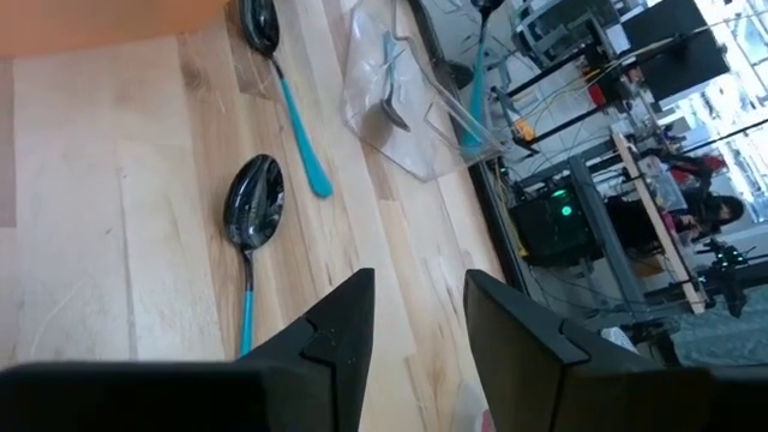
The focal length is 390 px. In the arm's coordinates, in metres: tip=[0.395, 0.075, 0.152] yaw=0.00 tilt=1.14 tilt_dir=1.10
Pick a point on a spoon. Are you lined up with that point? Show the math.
Spoon: at (255, 198)
Where the gripper would land if lowered vertically: (184, 376)
Error right in the image ≈ 0.006 m
Error up in the image ≈ 0.107 m
Image right, in the arm's axes = (cos(yaw), sin(yaw)) = (cos(0.00), sin(0.00)) = (1.000, 0.000)
Image up, in the arm's axes = (-sin(yaw), cos(yaw)) = (0.000, 1.000)
Move = error right × image right + error up × image up = 0.006 × (1.000, 0.000) + 0.107 × (0.000, 1.000) = (0.006, 0.107) m
Goal = tip + move = (0.395, 0.075) + (0.006, 0.107) = (0.401, 0.182) m
Length of the move = √(0.006² + 0.107²) = 0.107 m
Lined up (within 0.02 m)? 0.107 ≥ 0.02, so no
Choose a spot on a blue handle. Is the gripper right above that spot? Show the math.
Blue handle: at (321, 185)
Where the gripper would land if lowered vertically: (184, 376)
Error right in the image ≈ 0.069 m
Error up in the image ≈ 0.165 m
Image right, in the arm's axes = (cos(yaw), sin(yaw)) = (cos(0.00), sin(0.00)) = (1.000, 0.000)
Image up, in the arm's axes = (-sin(yaw), cos(yaw)) = (0.000, 1.000)
Move = error right × image right + error up × image up = 0.069 × (1.000, 0.000) + 0.165 × (0.000, 1.000) = (0.069, 0.165) m
Goal = tip + move = (0.395, 0.075) + (0.069, 0.165) = (0.464, 0.240) m
Length of the move = √(0.069² + 0.165²) = 0.179 m
Lined up (within 0.02 m)? 0.179 ≥ 0.02, so no
